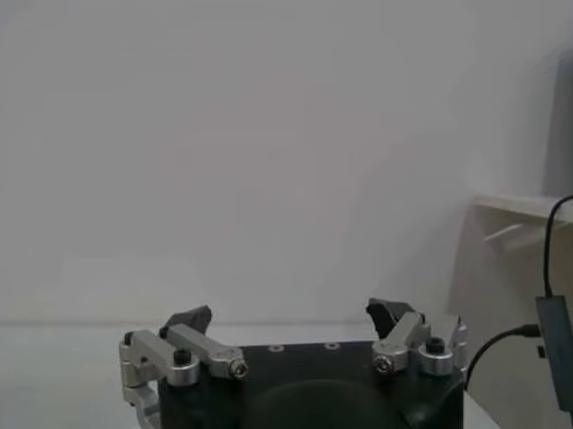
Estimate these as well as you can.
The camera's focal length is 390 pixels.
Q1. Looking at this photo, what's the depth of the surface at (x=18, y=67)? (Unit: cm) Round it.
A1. 52 cm

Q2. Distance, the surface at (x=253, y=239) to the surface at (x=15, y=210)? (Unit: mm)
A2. 349 mm

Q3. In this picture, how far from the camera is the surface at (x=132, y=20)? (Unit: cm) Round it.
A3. 53 cm

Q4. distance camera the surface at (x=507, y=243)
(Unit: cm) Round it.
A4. 59 cm

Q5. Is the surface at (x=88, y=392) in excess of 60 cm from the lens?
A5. no

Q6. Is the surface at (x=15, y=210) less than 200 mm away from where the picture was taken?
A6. no

